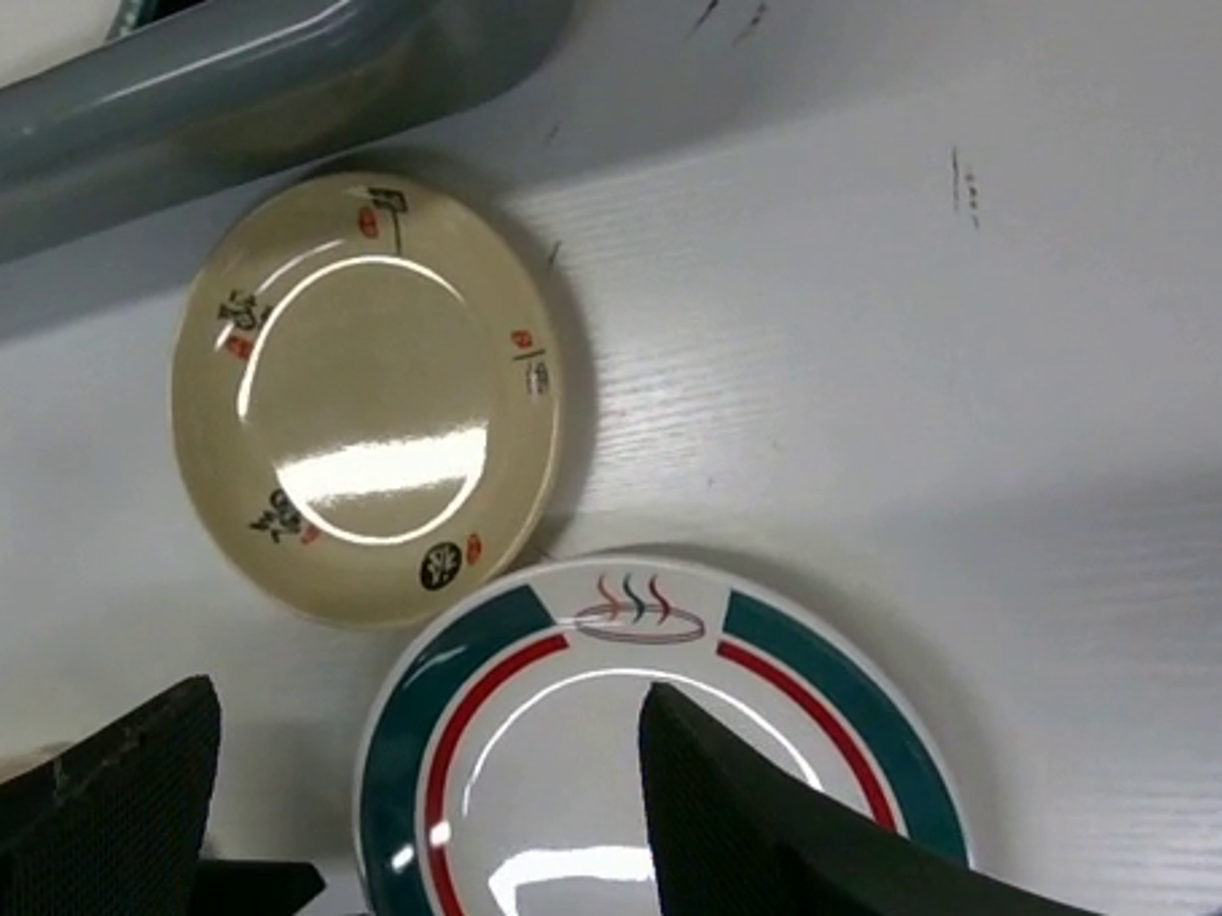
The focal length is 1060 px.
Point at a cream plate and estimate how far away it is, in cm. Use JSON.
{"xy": [369, 361], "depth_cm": 36.3}
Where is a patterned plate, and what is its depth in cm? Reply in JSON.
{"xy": [506, 863], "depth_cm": 37.3}
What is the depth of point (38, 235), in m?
0.39
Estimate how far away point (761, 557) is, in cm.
32.1
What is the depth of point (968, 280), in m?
0.29
